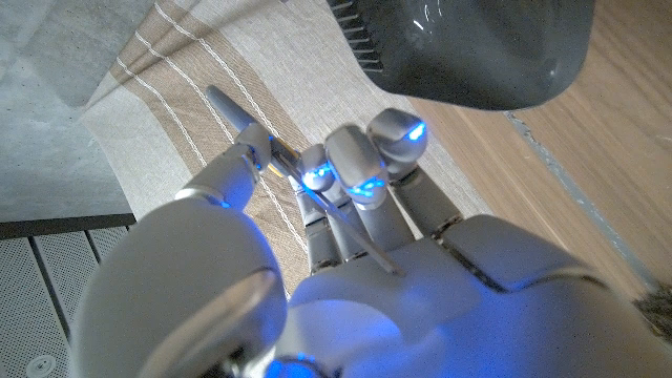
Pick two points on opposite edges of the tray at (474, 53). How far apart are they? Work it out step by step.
Real size ≈ 20.5 cm
Edges: (354, 55), (585, 55)
Apparent size = 585 − 354 = 231 px
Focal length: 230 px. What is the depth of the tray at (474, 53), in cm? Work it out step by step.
Distance from the camera = focal length × real size / apparent size = 230 × 20.5 / 231 = 20.4 cm
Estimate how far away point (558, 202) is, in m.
0.267
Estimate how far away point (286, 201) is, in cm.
59.2
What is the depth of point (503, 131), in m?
0.277
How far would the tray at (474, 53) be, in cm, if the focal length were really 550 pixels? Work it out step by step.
Distance from the camera = focal length × real size / apparent size = 550 × 20.5 / 231 = 48.8 cm
